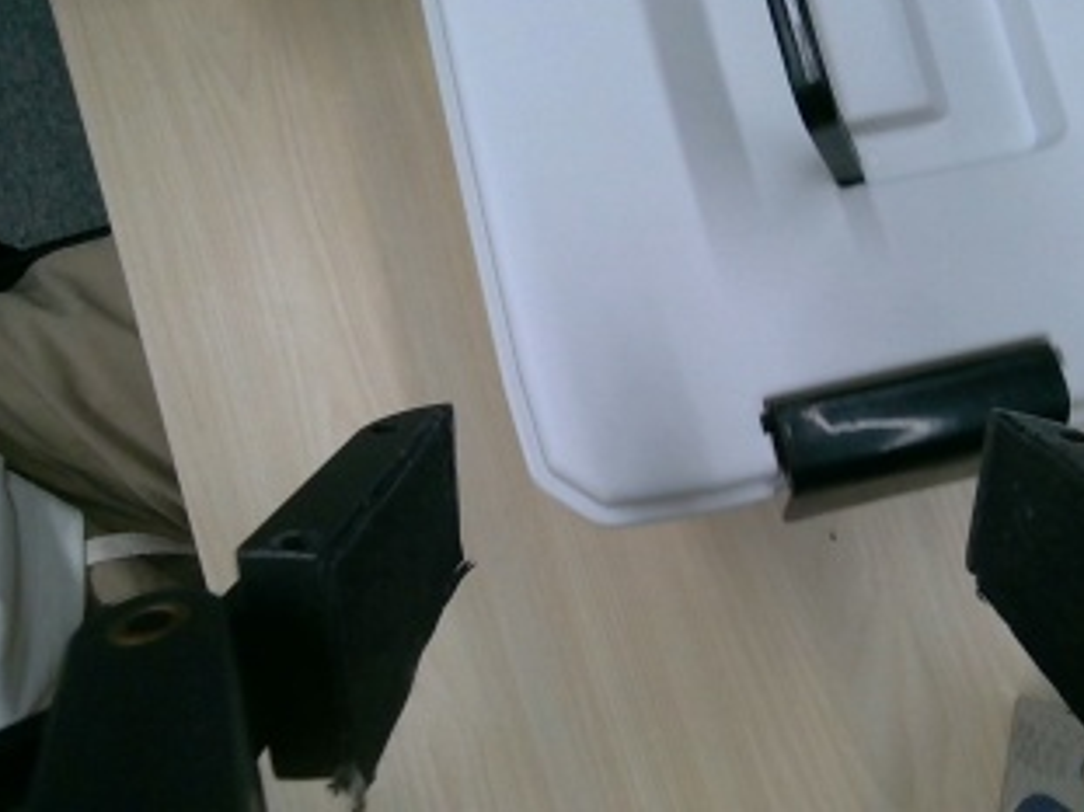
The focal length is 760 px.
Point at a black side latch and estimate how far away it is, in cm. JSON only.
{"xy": [914, 423], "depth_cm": 16.6}
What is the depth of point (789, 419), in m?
0.16
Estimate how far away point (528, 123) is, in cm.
17.0
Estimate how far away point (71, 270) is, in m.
0.40
